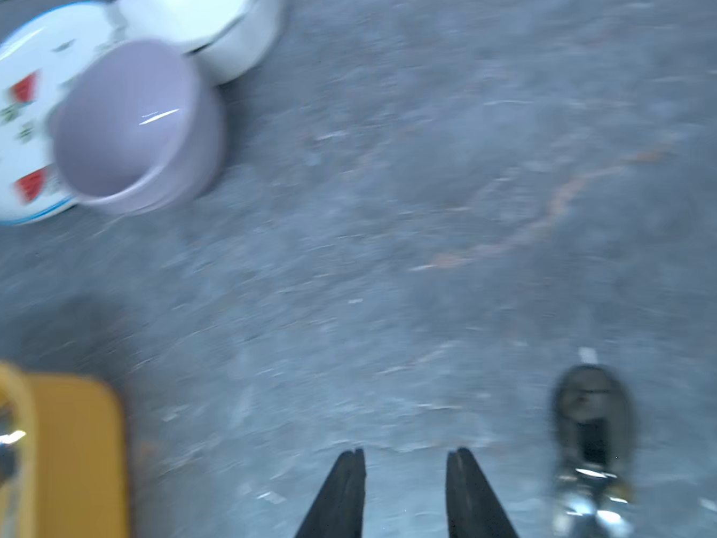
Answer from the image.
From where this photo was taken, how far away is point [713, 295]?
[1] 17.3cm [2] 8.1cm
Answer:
[1]
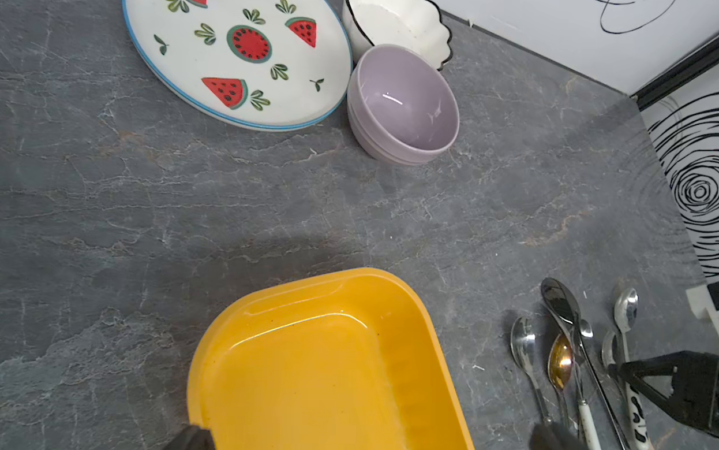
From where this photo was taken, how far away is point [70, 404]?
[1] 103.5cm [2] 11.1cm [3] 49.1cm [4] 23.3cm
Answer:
[4]
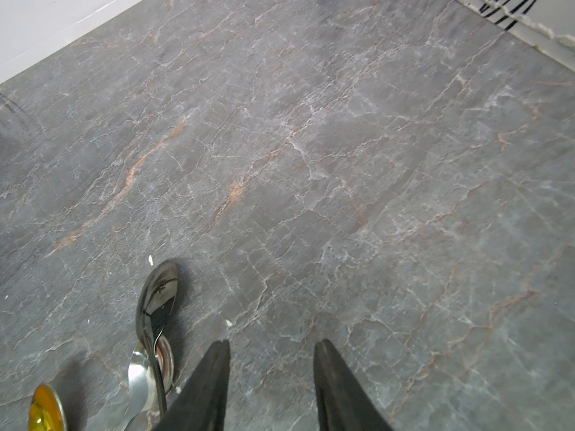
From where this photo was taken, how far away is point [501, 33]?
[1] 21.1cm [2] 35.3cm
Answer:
[1]
